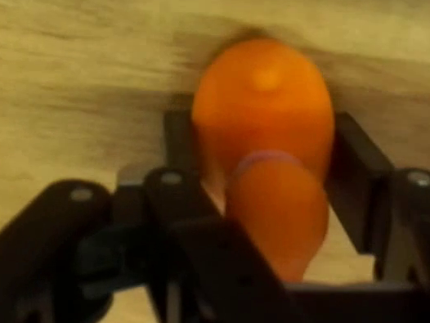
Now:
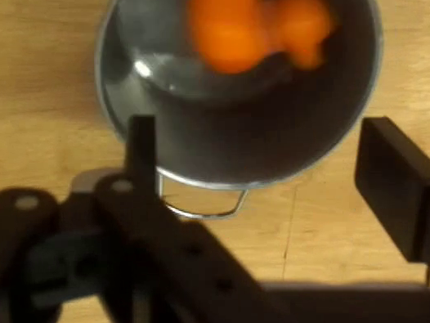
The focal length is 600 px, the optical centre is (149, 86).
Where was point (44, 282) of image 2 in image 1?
on the gripper
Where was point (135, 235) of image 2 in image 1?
on the gripper
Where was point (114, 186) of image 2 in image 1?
on the gripper
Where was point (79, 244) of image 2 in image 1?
on the gripper
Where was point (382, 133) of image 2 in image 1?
on the gripper
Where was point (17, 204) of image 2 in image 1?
on the gripper
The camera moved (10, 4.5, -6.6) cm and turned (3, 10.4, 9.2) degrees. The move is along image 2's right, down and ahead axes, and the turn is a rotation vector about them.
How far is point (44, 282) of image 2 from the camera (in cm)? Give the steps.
In image 1: it moves with the camera, so can't triangulate
Depth ≈ 11.3 cm
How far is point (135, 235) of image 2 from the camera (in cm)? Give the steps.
In image 1: it moves with the camera, so can't triangulate
Depth ≈ 10.0 cm
